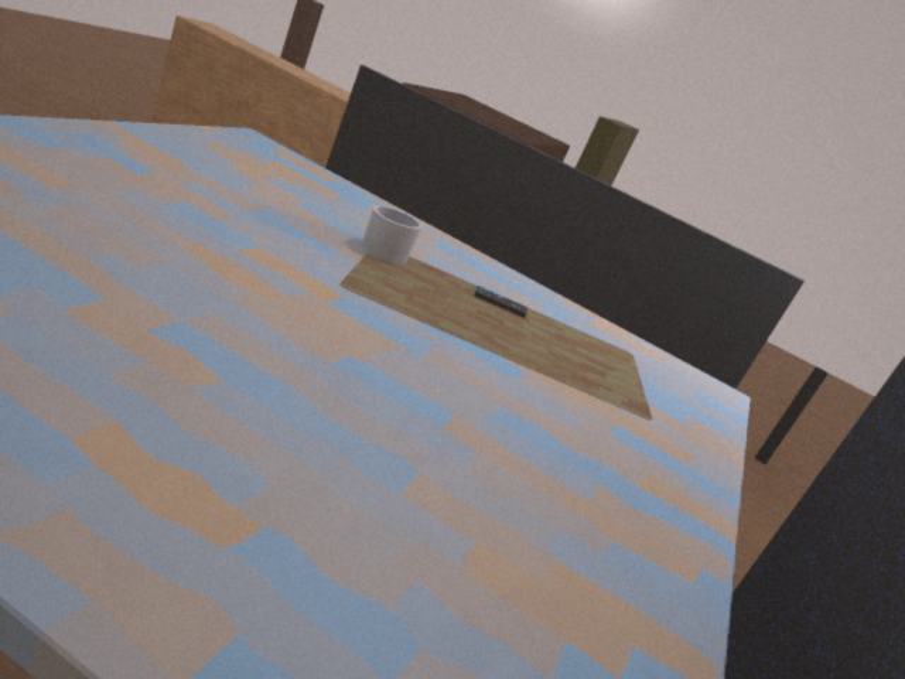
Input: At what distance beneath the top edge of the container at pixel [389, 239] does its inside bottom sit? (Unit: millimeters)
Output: 50 mm
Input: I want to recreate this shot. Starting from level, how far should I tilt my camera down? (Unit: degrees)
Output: 22 deg
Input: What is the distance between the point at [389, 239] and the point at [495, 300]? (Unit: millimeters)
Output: 167 mm
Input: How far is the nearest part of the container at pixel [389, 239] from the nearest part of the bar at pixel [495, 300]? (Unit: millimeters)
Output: 104 mm
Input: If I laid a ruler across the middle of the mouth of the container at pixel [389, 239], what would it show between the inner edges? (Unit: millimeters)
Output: 62 mm
